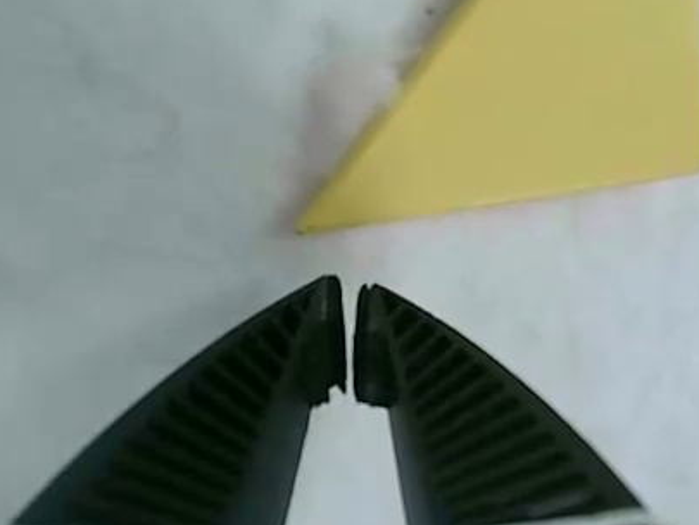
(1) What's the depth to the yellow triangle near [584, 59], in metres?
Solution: 0.133 metres
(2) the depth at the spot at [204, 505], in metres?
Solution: 0.088 metres
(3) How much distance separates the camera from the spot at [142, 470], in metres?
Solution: 0.092 metres
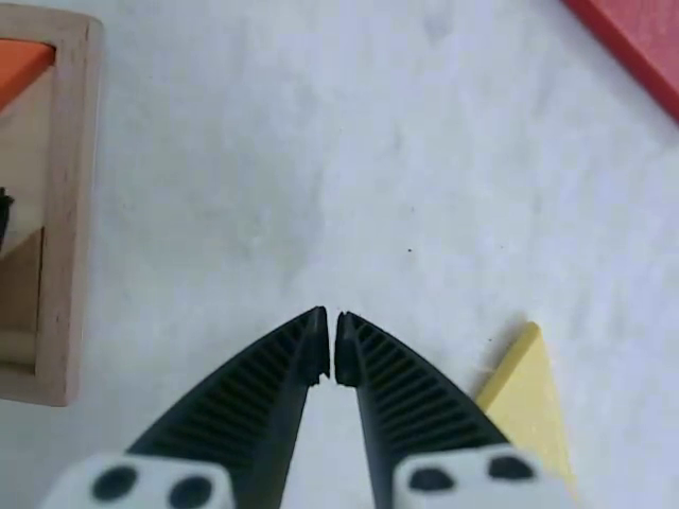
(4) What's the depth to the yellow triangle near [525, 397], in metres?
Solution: 0.162 metres
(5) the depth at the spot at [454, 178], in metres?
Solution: 0.156 metres
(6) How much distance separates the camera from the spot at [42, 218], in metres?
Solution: 0.156 metres
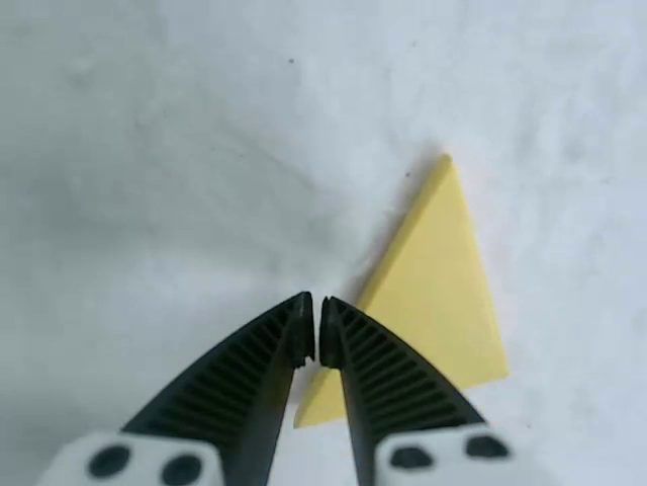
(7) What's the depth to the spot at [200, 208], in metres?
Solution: 0.128 metres
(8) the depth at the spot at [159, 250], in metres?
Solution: 0.134 metres
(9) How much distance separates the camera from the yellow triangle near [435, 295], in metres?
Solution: 0.129 metres
